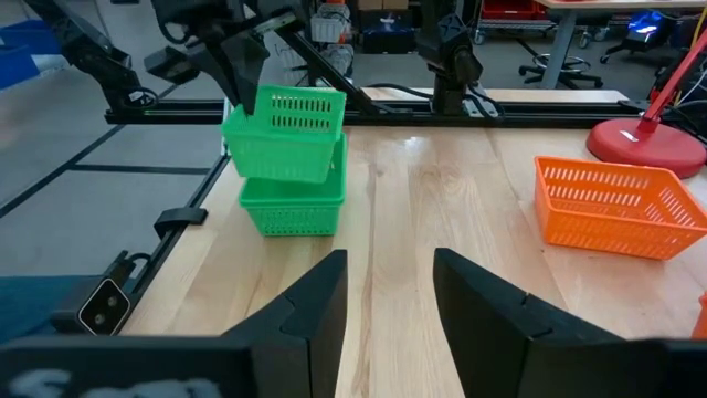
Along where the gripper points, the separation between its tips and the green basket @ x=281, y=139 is 261 mm.
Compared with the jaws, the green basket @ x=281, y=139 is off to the left.
